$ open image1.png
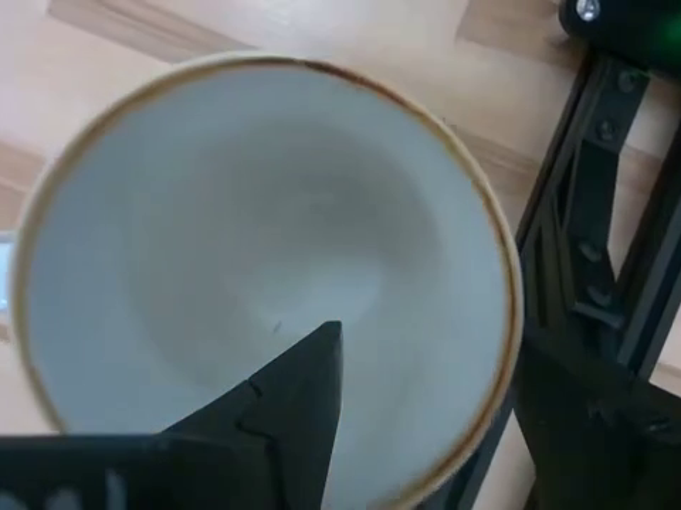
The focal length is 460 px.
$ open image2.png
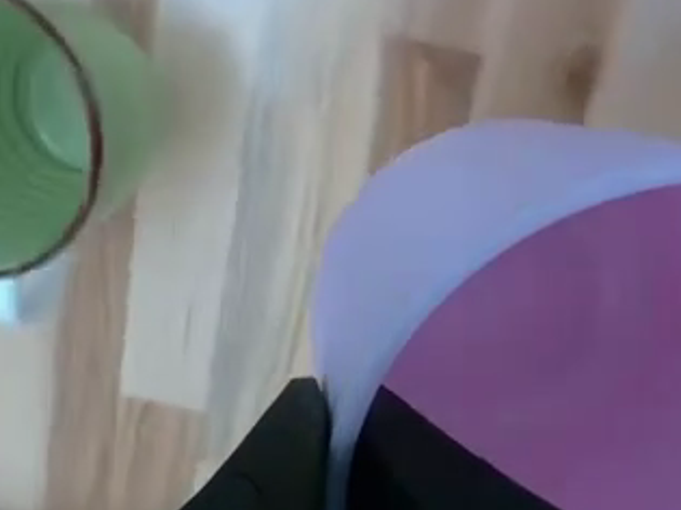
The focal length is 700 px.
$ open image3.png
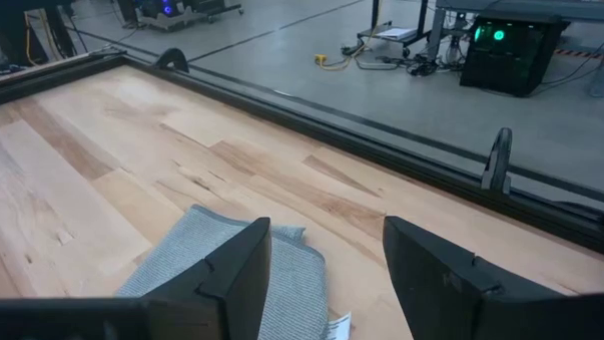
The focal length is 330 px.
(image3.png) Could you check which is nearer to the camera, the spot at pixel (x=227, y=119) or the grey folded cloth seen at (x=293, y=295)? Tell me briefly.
Looks like the grey folded cloth seen at (x=293, y=295).
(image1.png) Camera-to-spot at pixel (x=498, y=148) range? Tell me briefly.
Approximately 0.202 m.
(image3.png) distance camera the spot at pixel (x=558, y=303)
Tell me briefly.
I'd estimate 0.044 m.
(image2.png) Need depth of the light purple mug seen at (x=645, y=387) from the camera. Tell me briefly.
Maybe 0.159 m.
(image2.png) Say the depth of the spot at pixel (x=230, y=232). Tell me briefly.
0.308 m from the camera.
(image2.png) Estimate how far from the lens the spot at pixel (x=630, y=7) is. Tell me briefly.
Close to 0.276 m.
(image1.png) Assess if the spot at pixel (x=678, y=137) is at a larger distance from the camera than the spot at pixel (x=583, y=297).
yes
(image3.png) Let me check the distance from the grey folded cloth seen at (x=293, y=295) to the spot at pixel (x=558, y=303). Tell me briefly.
About 0.208 m, straight-line.
